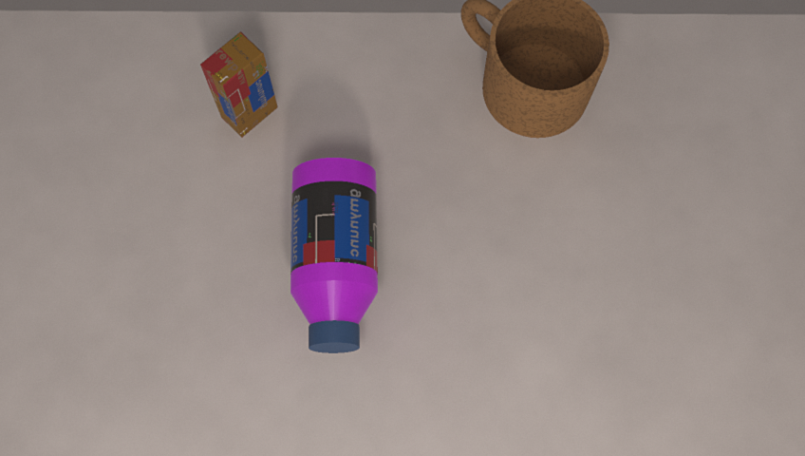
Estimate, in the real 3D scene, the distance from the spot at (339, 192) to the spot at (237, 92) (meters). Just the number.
0.090
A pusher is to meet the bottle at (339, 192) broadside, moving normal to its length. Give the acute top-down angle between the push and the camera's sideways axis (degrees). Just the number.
2
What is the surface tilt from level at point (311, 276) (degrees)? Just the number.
26
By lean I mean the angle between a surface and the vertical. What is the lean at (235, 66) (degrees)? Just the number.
89
